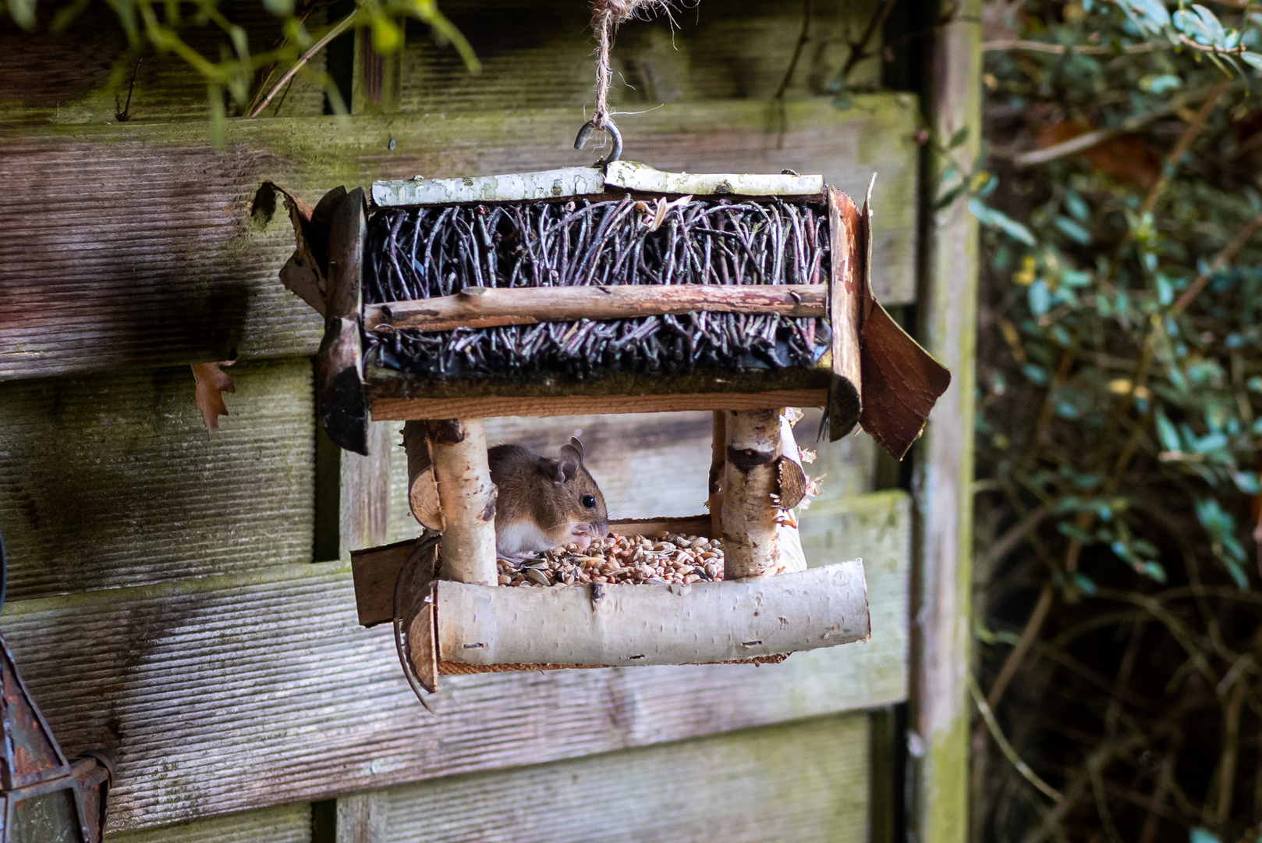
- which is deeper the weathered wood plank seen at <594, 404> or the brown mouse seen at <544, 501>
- The brown mouse lies farther out.
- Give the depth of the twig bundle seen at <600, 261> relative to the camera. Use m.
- 0.701 meters from the camera.
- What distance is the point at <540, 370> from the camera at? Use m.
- The depth is 0.681 meters.
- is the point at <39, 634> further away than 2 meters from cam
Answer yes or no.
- No.
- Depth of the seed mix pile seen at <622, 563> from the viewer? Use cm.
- 84.5 centimeters, roughly.
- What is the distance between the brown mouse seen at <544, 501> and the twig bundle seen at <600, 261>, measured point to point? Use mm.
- Looks like 239 millimeters.
